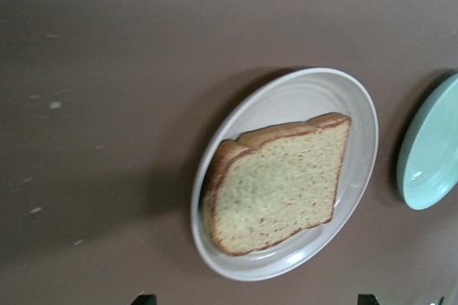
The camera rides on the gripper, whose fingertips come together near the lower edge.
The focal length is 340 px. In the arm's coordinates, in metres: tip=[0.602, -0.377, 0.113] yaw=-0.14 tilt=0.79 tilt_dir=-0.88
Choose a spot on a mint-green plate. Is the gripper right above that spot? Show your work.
Mint-green plate: pixel (446, 139)
Going straight down, the gripper lands at: (166, 188)
Error right in the picture: about 0.391 m
Error up in the picture: about -0.087 m, after correcting for the viewing angle (in raw pixels, the point is above the landing spot)
Picture right, in the arm's axes = (cos(yaw), sin(yaw)) = (cos(-0.14), sin(-0.14)) = (0.990, -0.140)
Picture up, in the arm's axes = (-sin(yaw), cos(yaw)) = (0.140, 0.990)
Move = error right * picture right + error up * picture up = 0.391 * (0.990, -0.140) + (-0.087) * (0.140, 0.990) = (0.375, -0.141) m
Target = tip + move = (0.602, -0.377) + (0.375, -0.141) = (0.977, -0.518) m
Distance to move = sqrt(0.375^2 + (-0.141)^2) = 0.401 m
Lined up (within 0.02 m)? 0.401 >= 0.02, so no
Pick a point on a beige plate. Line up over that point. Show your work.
Beige plate: pixel (356, 127)
Going straight down, the gripper lands at: (166, 188)
Error right in the picture: about 0.185 m
Error up in the picture: about -0.003 m
Picture right, in the arm's axes = (cos(yaw), sin(yaw)) = (cos(-0.14), sin(-0.14)) = (0.990, -0.140)
Picture up, in the arm's axes = (-sin(yaw), cos(yaw)) = (0.140, 0.990)
Move = error right * picture right + error up * picture up = 0.185 * (0.990, -0.140) + (-0.003) * (0.140, 0.990) = (0.183, -0.029) m
Target = tip + move = (0.602, -0.377) + (0.183, -0.029) = (0.785, -0.406) m
Distance to move = sqrt(0.183^2 + (-0.029)^2) = 0.185 m
Lined up before the move (within 0.02 m)? 0.185 >= 0.02, so no
